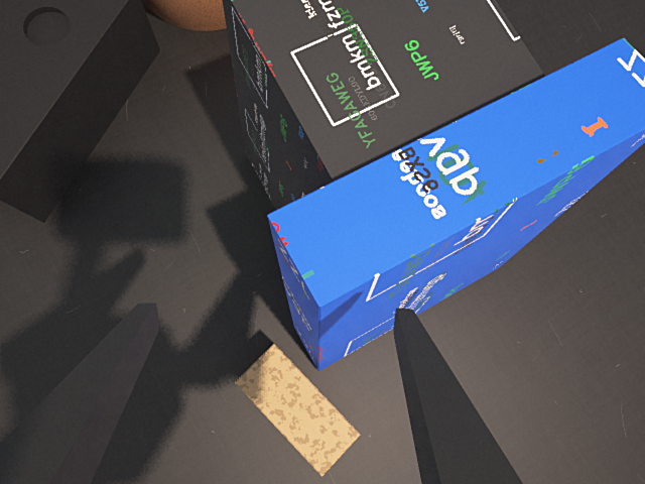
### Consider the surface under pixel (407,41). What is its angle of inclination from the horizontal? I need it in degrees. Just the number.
0

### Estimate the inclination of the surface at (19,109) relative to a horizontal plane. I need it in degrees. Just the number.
0

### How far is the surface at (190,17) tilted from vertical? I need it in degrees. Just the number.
14

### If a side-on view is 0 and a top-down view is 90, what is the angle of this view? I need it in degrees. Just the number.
77

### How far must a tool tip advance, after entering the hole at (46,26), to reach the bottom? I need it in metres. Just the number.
0.004

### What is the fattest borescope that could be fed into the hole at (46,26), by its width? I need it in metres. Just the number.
0.026

